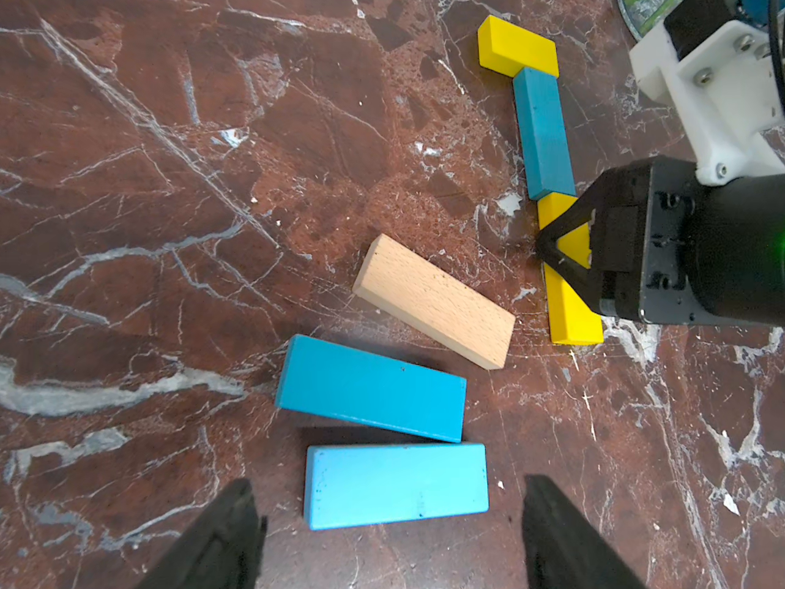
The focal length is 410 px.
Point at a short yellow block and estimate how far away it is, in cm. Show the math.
Pixel: (511, 48)
Opposite edges: (478, 37), (558, 68)
Size in the image = √((558 - 478)² + (68 - 37)²) = 86 px
True size ≈ 6.4 cm
Distance = focal length × true size / size in the image = 410 × 6.4 / 86 = 30.5 cm
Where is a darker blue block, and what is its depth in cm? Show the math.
Pixel: (536, 87)
Opposite edges: (535, 69), (551, 191)
Size in the image = √((551 - 535)² + (191 - 69)²) = 123 px
True size ≈ 8.7 cm
Distance = focal length × true size / size in the image = 410 × 8.7 / 123 = 29.0 cm
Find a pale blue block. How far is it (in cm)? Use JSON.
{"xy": [369, 485], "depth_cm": 17.8}
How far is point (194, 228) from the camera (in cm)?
19.0
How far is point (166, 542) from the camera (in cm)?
15.7
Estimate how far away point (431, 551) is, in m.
0.196
